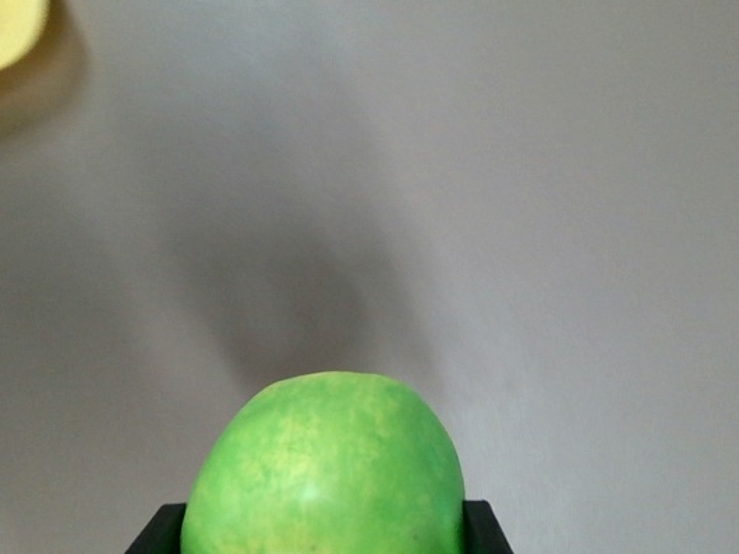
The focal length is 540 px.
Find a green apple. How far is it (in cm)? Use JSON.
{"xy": [322, 529], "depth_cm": 11.7}
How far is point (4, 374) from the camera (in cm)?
30.2
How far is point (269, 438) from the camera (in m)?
0.13
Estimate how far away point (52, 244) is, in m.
0.30
